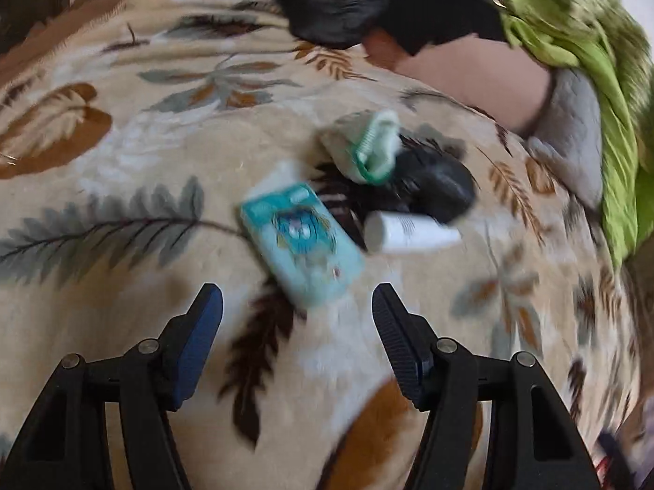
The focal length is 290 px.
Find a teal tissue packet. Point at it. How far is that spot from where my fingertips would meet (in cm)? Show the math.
Where the fingertips would meet: pixel (298, 289), depth ≈ 13.1 cm
Teal tissue packet: pixel (311, 256), depth ≈ 17.2 cm
Forward = object depth - fingertip depth = 17.2 - 13.1 = 4.1 cm
Right of the fingertips ≈ 0.8 cm
Down from the fingertips ≈ -1.0 cm
Straight-line distance = sqrt(forward^2 + right^2 + down^2) = sqrt(4.1^2 + 0.8^2 + (-1.0)^2) = 4.3 cm
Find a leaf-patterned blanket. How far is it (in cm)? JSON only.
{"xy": [171, 108], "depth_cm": 23.6}
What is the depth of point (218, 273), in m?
0.166
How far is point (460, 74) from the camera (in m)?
0.463
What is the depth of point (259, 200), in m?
0.181
